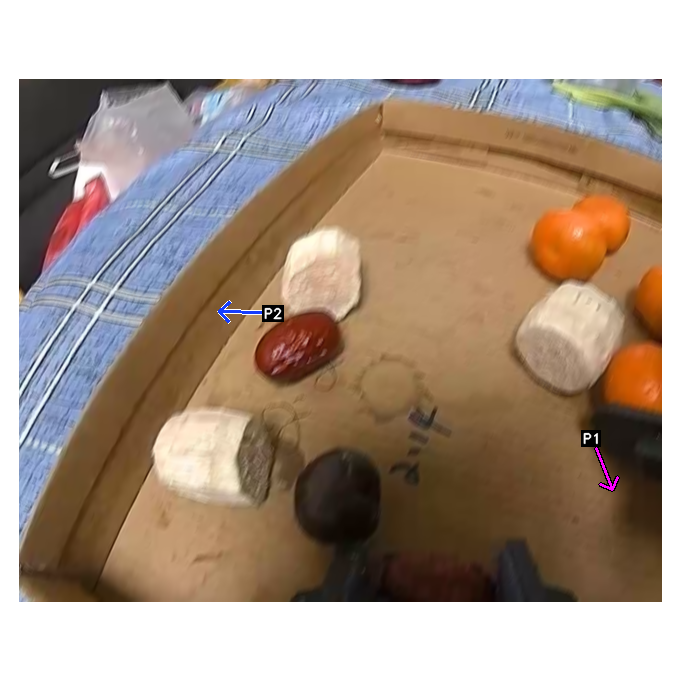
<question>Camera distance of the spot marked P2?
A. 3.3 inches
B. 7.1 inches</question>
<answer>B. 7.1 inches</answer>
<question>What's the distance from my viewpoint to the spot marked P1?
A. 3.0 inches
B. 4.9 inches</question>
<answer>B. 4.9 inches</answer>
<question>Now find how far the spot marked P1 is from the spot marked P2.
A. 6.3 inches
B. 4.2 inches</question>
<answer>A. 6.3 inches</answer>
